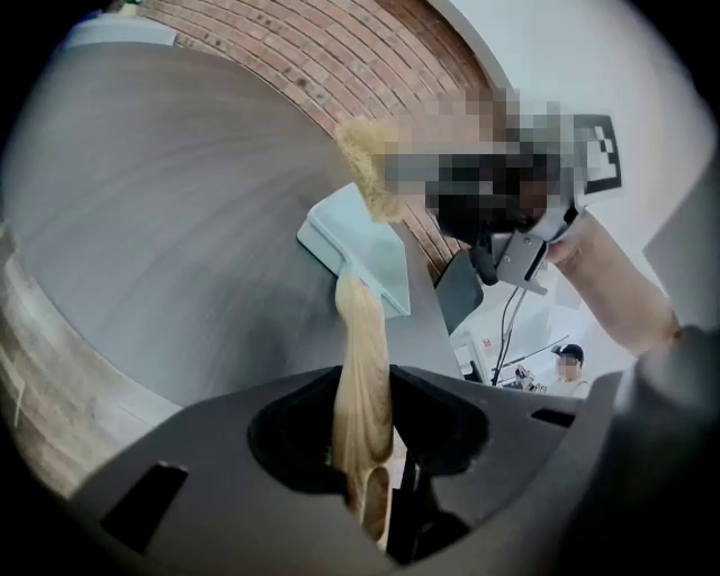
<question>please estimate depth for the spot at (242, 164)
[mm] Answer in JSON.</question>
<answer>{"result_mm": 133}</answer>
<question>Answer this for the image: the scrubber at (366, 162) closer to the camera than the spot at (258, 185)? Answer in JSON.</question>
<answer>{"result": true}</answer>
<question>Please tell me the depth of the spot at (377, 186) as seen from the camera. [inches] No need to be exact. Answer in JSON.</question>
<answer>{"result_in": 5}</answer>
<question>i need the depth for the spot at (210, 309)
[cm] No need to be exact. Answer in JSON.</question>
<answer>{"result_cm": 7}</answer>
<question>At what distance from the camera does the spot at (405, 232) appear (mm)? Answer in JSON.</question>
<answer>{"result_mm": 657}</answer>
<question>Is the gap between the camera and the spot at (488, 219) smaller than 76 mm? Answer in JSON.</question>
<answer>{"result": false}</answer>
